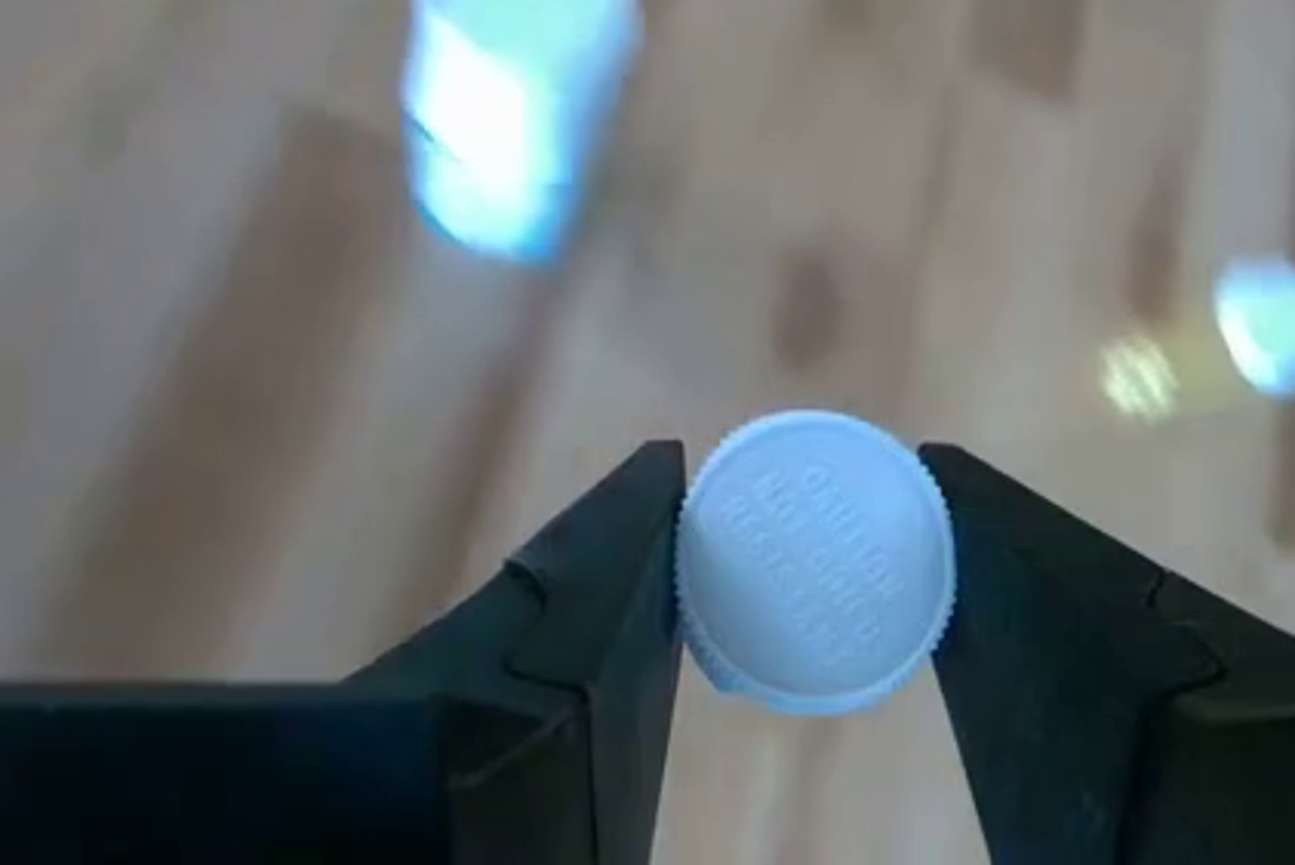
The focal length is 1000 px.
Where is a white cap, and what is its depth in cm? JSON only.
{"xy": [807, 564], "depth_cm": 8.6}
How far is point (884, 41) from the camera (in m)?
0.321
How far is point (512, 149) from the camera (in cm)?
21.0
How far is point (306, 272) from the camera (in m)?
0.256
